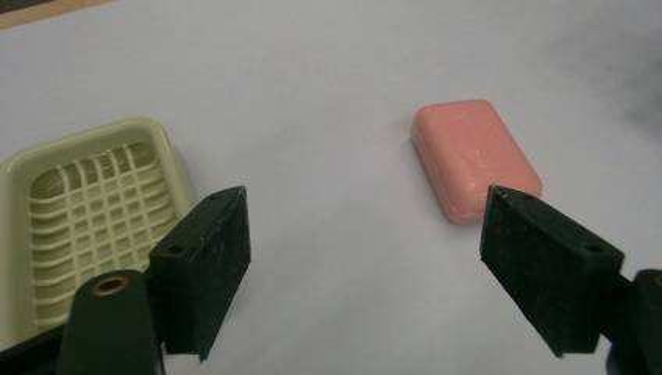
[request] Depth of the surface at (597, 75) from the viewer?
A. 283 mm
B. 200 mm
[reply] A
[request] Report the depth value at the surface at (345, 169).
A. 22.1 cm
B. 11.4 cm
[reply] A
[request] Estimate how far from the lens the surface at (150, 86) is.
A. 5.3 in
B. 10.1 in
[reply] B
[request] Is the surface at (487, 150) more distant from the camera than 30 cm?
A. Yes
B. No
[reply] B
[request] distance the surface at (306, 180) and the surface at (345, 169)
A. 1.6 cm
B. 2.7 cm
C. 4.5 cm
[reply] B
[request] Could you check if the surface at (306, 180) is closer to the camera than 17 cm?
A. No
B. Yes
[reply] A
